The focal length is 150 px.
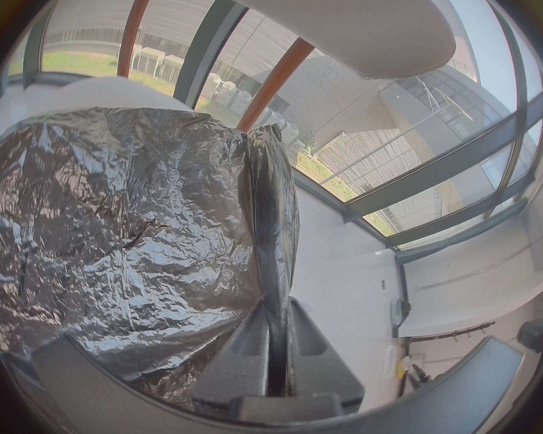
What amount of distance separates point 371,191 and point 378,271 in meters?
1.106

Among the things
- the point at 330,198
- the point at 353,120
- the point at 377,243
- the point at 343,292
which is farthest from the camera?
the point at 377,243

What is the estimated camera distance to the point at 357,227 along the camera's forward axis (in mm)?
1578

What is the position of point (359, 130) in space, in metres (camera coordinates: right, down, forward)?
(0.503, -0.497, 0.734)

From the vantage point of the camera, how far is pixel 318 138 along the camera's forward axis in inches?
32.28

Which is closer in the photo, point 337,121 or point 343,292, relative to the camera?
point 337,121

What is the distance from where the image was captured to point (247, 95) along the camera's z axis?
61.7 cm

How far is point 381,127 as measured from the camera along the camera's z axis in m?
0.685

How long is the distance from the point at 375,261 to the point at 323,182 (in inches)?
50.45

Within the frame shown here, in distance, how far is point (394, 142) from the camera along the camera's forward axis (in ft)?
2.469

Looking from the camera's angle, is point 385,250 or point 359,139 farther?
point 385,250

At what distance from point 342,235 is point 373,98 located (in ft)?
3.525

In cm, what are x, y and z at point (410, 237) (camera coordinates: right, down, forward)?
(208.5, 29.8, 179.1)

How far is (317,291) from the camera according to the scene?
865 millimetres

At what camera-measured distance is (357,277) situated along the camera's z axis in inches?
48.62

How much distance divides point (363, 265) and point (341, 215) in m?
0.571

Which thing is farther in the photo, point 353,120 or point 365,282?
point 365,282

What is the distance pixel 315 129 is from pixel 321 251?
0.783m

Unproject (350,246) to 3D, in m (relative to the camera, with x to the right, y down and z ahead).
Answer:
(0.739, 0.273, 1.330)

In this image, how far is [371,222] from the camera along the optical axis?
167.6 cm

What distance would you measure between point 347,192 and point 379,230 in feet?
3.728

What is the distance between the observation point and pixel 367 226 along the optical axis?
5.481 feet

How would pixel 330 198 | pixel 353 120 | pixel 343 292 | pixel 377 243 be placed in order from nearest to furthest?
pixel 353 120, pixel 343 292, pixel 330 198, pixel 377 243
